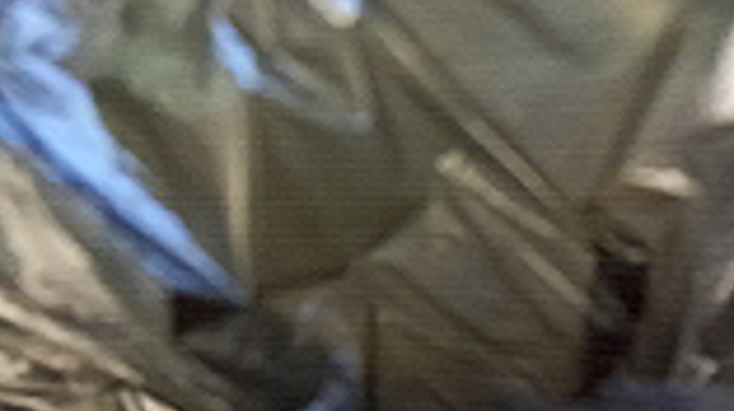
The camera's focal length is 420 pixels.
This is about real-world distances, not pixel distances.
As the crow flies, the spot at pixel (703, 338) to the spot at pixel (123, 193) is 19.1 cm.
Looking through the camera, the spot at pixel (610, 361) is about 13.5 cm away.
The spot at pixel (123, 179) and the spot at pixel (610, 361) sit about 17.5 cm from each other.
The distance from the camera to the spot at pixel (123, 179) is 15.1 cm.
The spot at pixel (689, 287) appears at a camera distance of 11.9 cm.
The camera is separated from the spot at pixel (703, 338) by 12.6 cm.
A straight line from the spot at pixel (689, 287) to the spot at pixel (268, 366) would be 12.5 cm long.
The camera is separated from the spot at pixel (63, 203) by 11.2 cm.
